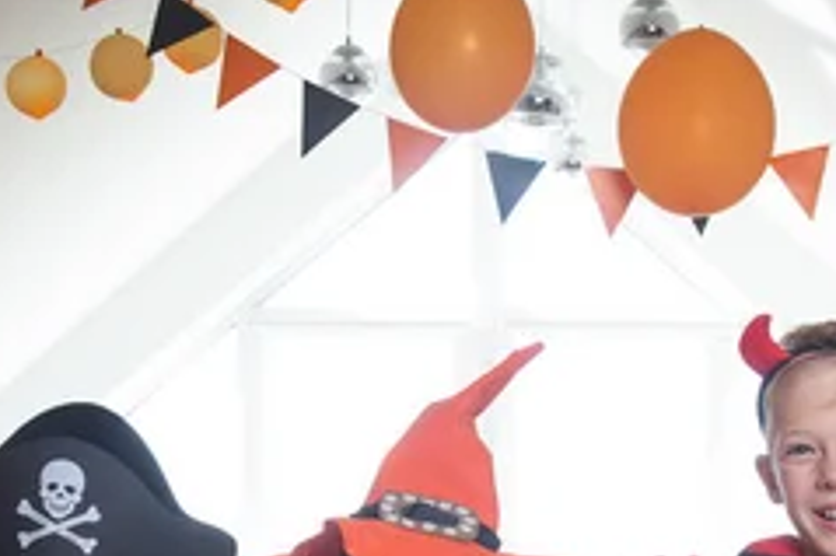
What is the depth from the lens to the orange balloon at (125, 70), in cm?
487.1
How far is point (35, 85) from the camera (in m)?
4.867
